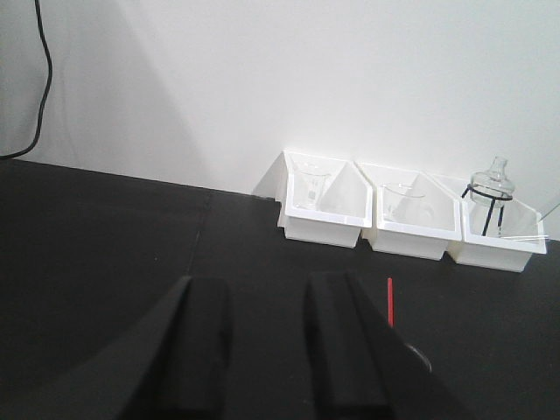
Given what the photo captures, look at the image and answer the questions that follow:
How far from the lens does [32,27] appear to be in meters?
0.822

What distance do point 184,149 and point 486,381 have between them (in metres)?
0.671

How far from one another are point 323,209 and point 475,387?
0.458 m

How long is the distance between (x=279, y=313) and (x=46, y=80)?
26.01 inches

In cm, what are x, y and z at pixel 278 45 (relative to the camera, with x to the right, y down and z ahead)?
(1.7, -28.8, 85.1)

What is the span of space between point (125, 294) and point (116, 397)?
50.5 cm

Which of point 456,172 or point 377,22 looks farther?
point 456,172

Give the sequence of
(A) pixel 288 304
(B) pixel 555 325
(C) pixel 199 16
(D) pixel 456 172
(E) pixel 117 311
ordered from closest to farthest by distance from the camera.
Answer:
(E) pixel 117 311, (A) pixel 288 304, (B) pixel 555 325, (C) pixel 199 16, (D) pixel 456 172

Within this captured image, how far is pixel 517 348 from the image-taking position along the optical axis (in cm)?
57.0

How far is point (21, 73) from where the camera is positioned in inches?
33.41

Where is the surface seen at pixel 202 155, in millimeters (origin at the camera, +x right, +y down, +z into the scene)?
(-144, -79, 918)

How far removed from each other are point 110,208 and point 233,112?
0.311m

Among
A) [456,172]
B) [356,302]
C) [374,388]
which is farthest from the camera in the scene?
[456,172]

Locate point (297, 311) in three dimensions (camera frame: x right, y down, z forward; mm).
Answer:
(35, 155, 562)

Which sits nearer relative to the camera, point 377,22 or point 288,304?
point 288,304

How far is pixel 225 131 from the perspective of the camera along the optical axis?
90.3 centimetres

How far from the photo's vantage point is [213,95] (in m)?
0.878

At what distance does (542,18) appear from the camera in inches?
33.53

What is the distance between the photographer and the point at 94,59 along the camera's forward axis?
846 millimetres

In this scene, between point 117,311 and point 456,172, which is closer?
point 117,311

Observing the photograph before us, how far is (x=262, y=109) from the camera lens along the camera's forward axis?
2.924 feet

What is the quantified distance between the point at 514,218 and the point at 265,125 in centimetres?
52.1

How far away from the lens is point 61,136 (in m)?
0.892
